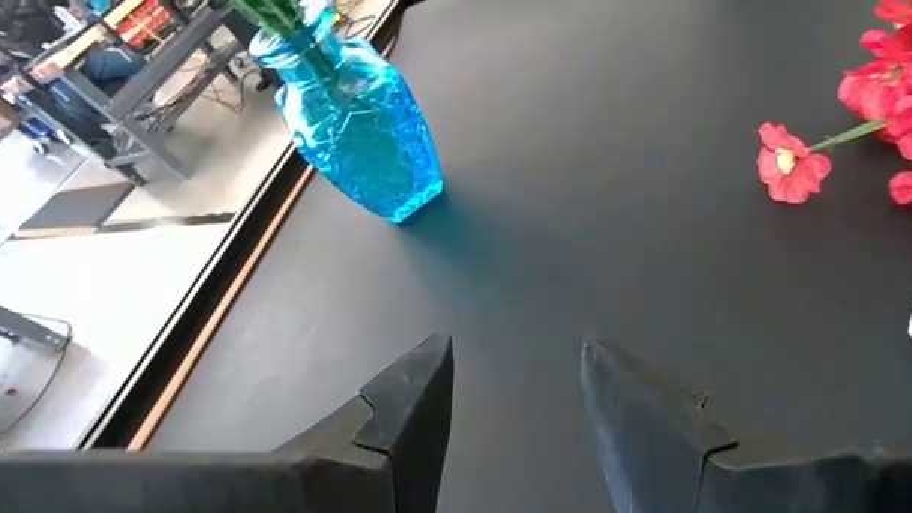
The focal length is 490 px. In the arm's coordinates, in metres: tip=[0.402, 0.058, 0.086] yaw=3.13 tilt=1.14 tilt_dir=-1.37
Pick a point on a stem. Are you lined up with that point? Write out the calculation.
Stem: pixel (867, 128)
Where the gripper would land, going straight down: (623, 491)
Error right in the picture ~ 0.130 m
Error up in the picture ~ 0.116 m
Picture right, in the arm's axes = (cos(yaw), sin(yaw)) = (cos(3.13), sin(3.13)) = (-1.000, 0.012)
Picture up, in the arm's axes = (-sin(yaw), cos(yaw)) = (-0.012, -1.000)
Move = error right * picture right + error up * picture up = 0.130 * (-1.000, 0.012) + 0.116 * (-0.012, -1.000) = (-0.131, -0.114) m
Goal = tip + move = (0.402, 0.058) + (-0.131, -0.114) = (0.271, -0.056) m
Length of the move = sqrt((-0.131)**2 + (-0.114)**2) = 0.174 m
Lined up (within 0.02 m)? 0.174 >= 0.02, so no
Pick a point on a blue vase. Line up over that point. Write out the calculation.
Blue vase: pixel (344, 98)
Where the gripper would land, going straight down: (623, 491)
Error right in the picture ~ -0.090 m
Error up in the picture ~ 0.189 m
Picture right, in the arm's axes = (cos(yaw), sin(yaw)) = (cos(3.13), sin(3.13)) = (-1.000, 0.012)
Picture up, in the arm's axes = (-sin(yaw), cos(yaw)) = (-0.012, -1.000)
Move = error right * picture right + error up * picture up = -0.090 * (-1.000, 0.012) + 0.189 * (-0.012, -1.000) = (0.088, -0.190) m
Goal = tip + move = (0.402, 0.058) + (0.088, -0.190) = (0.490, -0.132) m
Length of the move = sqrt(0.088**2 + (-0.190)**2) = 0.209 m
Lined up to begin with (within 0.02 m)? 0.209 >= 0.02, so no
